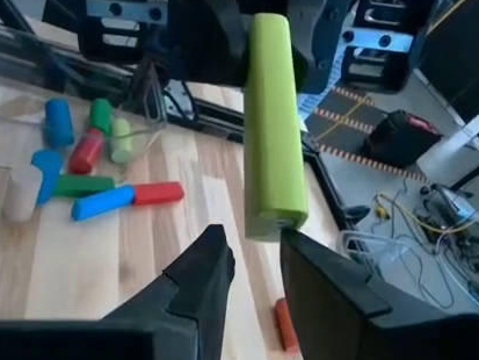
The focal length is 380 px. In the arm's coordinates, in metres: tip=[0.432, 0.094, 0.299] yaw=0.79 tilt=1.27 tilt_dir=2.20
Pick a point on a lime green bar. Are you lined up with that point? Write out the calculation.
Lime green bar: pixel (275, 164)
Where the gripper would land if lowered vertically: (259, 242)
Gap right in the picture ≈ -0.005 m (as if seen from straight overhead; perspective puts the point's pixel right of the landing spot)
Gap up in the picture ≈ 0.012 m
Picture right, in the arm's axes = (cos(yaw), sin(yaw)) = (cos(0.79), sin(0.79)) = (0.704, 0.710)
Picture up, in the arm's axes = (-sin(yaw), cos(yaw)) = (-0.710, 0.704)
Move = gap right × picture right + gap up × picture up = -0.005 × (0.704, 0.710) + 0.012 × (-0.710, 0.704) = (-0.012, 0.005) m
Target = tip + move = (0.432, 0.094) + (-0.012, 0.005) = (0.420, 0.099) m
Length of the move = √((-0.012)² + 0.005²) = 0.013 m
Lined up (within 0.02 m)? 0.013 < 0.02, so yes
